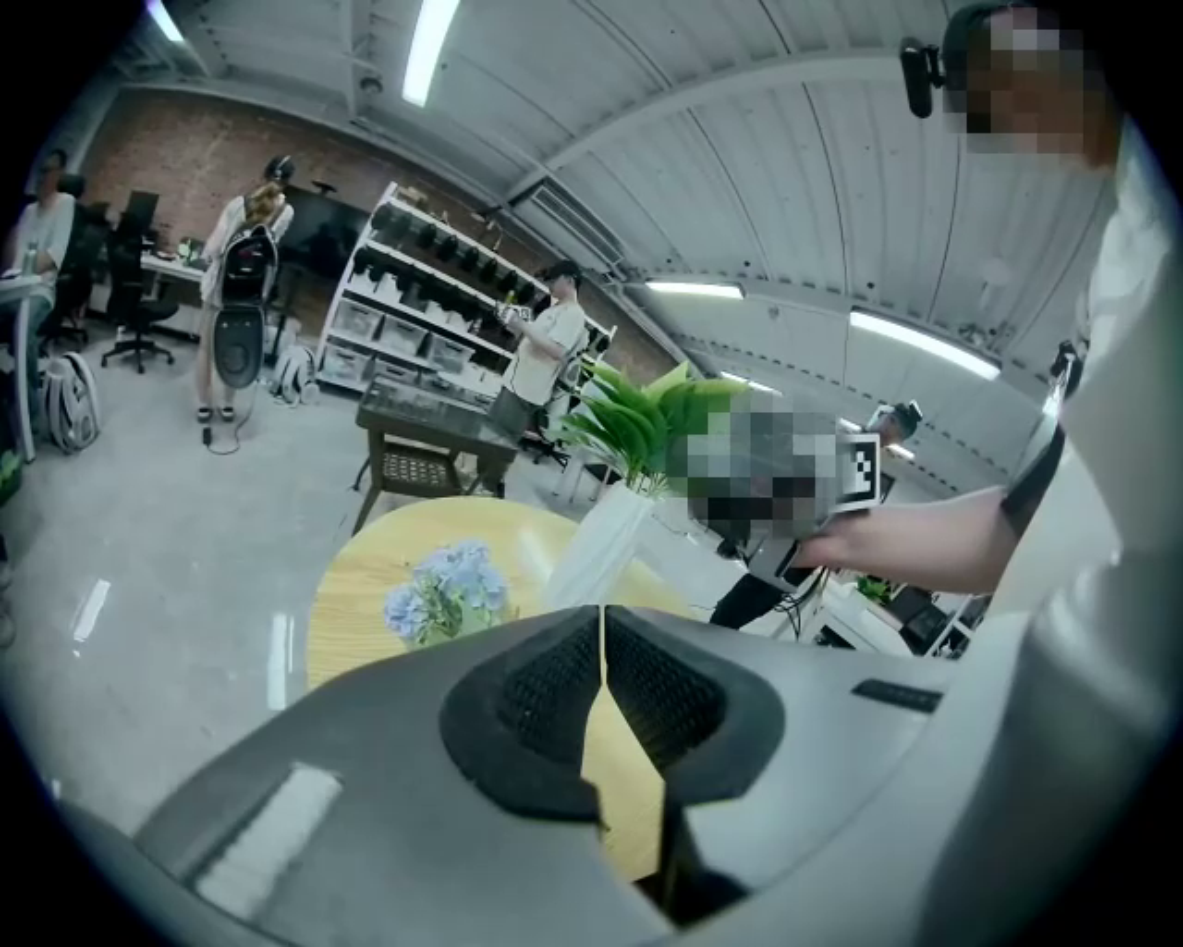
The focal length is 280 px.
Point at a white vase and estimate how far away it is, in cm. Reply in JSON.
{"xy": [596, 546], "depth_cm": 27.5}
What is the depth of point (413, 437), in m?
0.87
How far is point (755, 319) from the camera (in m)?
3.05
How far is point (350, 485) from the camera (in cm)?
130.7
